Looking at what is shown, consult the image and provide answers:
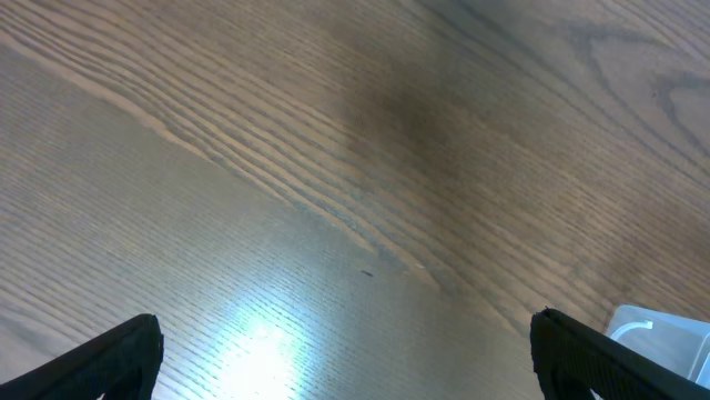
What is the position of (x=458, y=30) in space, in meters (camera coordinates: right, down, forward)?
(0.088, -0.148, 0.313)

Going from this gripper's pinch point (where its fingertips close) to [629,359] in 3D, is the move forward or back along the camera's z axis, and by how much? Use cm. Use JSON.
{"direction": "back", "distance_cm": 2.8}

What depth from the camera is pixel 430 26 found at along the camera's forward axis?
0.312m

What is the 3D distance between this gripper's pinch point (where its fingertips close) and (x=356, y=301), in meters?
0.209

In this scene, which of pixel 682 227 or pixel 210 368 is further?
pixel 682 227

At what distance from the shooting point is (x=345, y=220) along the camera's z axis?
0.300 metres

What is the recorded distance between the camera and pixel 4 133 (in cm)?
29.1

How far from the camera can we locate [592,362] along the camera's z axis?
0.236 ft

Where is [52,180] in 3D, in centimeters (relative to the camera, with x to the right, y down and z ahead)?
(-24.9, -1.6, 29.1)

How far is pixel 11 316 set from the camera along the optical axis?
28.4 cm

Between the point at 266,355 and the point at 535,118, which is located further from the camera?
the point at 535,118

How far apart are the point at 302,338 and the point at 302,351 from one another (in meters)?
0.011

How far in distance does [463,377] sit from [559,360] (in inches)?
9.68

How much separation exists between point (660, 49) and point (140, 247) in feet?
1.586

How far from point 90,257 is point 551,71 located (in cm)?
42.1

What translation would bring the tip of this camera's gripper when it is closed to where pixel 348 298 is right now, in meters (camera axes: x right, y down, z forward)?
(-0.006, 0.047, 0.202)

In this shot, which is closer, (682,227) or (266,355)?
(266,355)

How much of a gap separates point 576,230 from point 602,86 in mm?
131

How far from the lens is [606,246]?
31.0cm

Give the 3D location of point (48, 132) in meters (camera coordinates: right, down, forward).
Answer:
(-0.254, -0.056, 0.292)

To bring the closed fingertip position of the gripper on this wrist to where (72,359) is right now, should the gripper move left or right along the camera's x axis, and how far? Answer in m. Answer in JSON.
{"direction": "left", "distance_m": 0.053}

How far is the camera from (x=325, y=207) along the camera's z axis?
30.0cm

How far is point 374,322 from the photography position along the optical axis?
0.976 ft

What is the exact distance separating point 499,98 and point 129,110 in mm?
314

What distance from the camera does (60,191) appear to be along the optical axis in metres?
0.290
